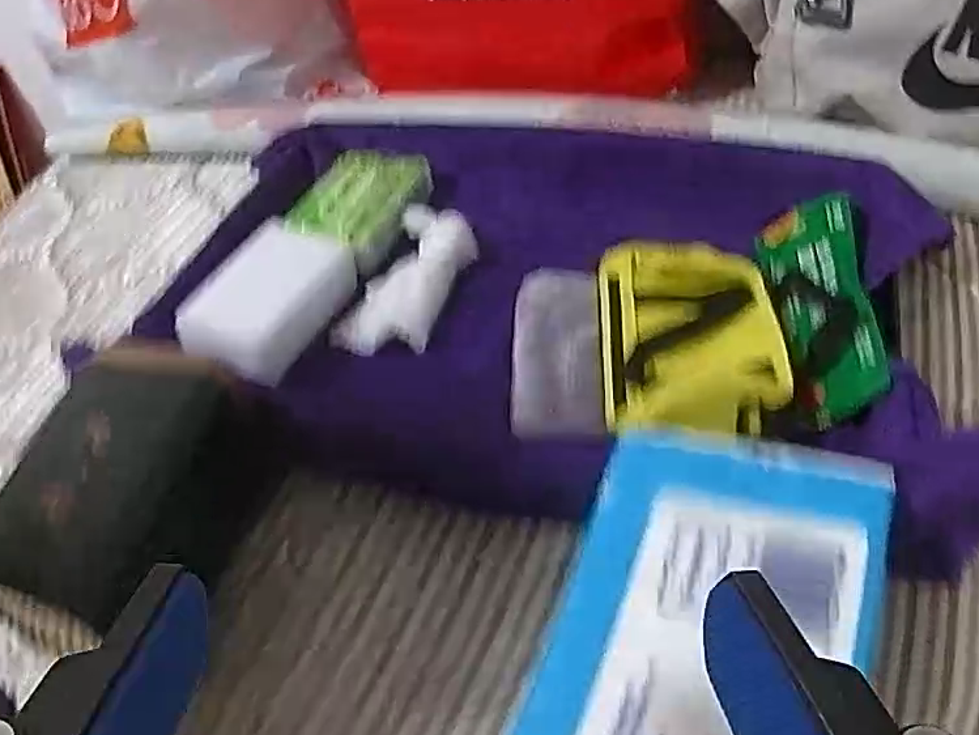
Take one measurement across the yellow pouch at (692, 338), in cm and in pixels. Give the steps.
Real size ≈ 7.5 cm
Endpoints: (600, 338), (784, 338)
Apparent size = 784 - 600 = 184 px
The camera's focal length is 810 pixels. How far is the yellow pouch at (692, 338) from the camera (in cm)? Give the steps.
Distance = focal length * real size / apparent size = 810 * 7.5 / 184 = 33.0 cm
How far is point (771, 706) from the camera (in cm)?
8.7
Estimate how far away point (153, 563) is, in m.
0.262
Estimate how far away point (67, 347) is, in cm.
38.6
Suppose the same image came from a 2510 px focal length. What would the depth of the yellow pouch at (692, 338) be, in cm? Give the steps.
Distance = focal length * real size / apparent size = 2510 * 7.5 / 184 = 102.3 cm
